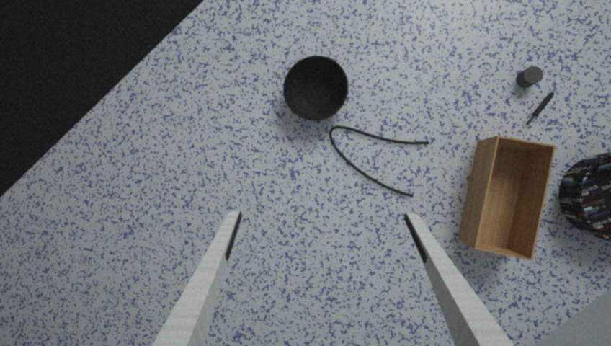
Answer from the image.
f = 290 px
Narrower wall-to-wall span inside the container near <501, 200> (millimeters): 69
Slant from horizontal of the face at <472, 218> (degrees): 90
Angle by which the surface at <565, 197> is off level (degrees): 85
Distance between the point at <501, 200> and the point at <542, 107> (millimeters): 151
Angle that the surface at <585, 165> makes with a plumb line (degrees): 3
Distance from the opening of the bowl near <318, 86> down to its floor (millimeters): 34
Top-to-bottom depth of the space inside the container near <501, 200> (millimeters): 57
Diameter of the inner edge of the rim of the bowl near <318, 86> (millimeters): 98
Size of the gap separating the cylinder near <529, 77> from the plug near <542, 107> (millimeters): 26
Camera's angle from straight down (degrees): 7
